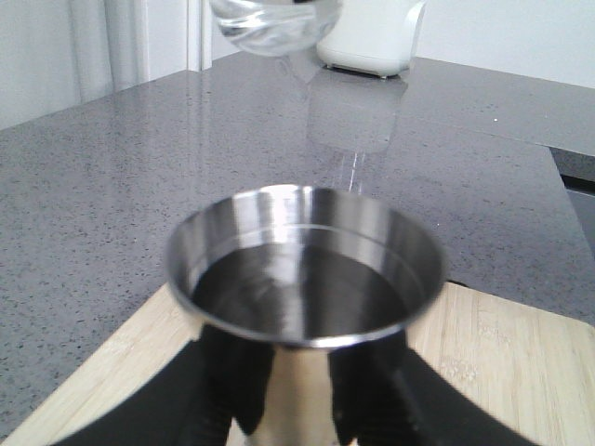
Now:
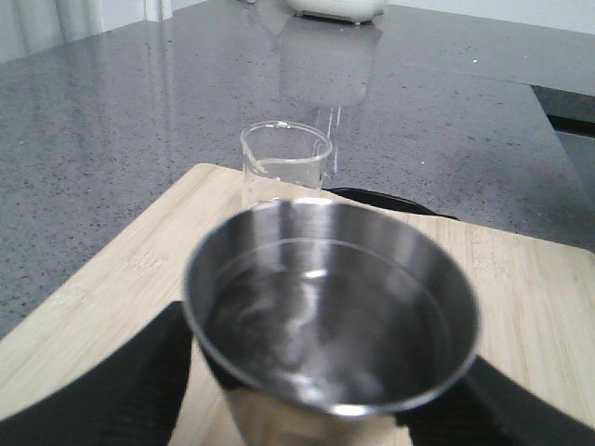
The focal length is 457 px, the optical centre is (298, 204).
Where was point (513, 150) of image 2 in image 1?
[526, 214]
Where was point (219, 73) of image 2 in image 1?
[253, 126]
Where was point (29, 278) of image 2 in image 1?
[83, 322]
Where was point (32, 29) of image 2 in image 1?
[87, 80]
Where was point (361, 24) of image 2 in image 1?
[387, 78]
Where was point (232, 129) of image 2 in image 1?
[262, 184]
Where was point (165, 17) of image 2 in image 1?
[204, 67]
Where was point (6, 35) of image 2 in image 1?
[65, 86]
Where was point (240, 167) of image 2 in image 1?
hidden
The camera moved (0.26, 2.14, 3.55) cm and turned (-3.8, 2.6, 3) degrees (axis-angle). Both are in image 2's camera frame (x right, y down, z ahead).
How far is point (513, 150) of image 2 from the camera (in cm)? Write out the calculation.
In image 1: (526, 214)
Lens distortion: small
Without the rotation = (526, 214) rotated by (3.8, -2.6, -3) degrees = (500, 173)
Disparity in y = 173 - 150 = 23 px
Pixels from centre = 173 - 204 = -31 px
Depth = (focal length * move down - pixels from centre * move ahead) / disparity = (457 * 2.14 - (-31) * 3.55) / 23 = (977.98 - (-110.05)) / 23 = 1088.03 / 23 = 47.3 cm
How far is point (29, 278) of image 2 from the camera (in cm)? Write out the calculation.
In image 1: (83, 322)
Lens distortion: small
Without the rotation = (83, 322) rotated by (3.8, -2.6, -3) degrees = (67, 304)
Disparity in x = 67 - 29 = 38 px
Pixels from centre = 67 - 298 = -231 px
Depth = (focal length * move right - pixels from centre * move ahead) / disparity = (457 * 0.26 - (-231) * 3.55) / 38 = (118.82 - (-820.05)) / 38 = 938.87 / 38 = 24.7 cm
